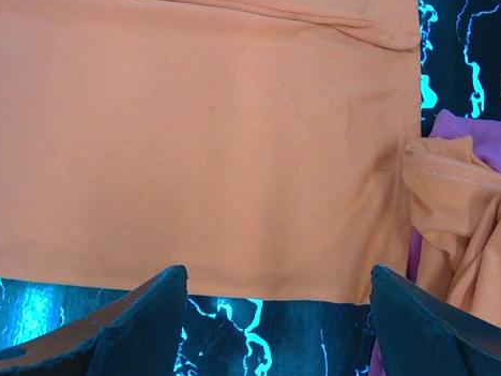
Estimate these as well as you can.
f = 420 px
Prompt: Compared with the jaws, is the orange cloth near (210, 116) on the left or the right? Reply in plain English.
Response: I'd say left.

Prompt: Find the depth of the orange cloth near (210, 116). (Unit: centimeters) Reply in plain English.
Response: It's 30.8 centimetres away.

